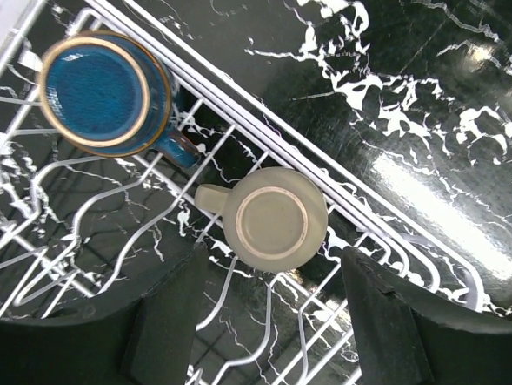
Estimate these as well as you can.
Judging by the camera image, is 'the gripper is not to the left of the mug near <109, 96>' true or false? True
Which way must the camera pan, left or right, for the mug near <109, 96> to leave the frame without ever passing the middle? Right
